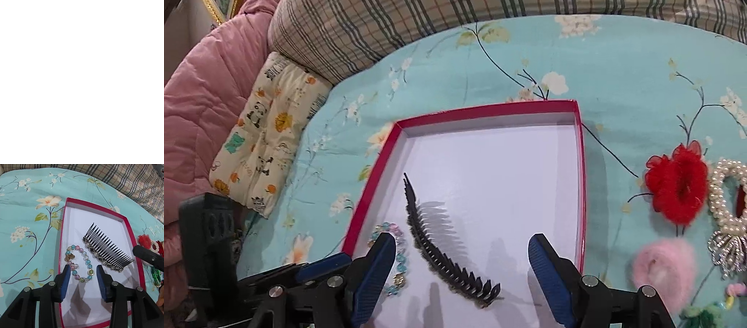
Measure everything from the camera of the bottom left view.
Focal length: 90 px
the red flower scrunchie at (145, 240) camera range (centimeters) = 25.0
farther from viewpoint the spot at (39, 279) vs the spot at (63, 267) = spot at (63, 267)
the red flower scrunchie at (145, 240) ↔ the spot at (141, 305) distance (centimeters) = 28.0
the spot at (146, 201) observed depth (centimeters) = 37.3
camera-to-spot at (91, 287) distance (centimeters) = 15.0
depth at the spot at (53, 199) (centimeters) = 20.6
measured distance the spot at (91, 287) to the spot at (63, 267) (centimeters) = 6.5
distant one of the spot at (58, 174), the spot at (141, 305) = spot at (58, 174)
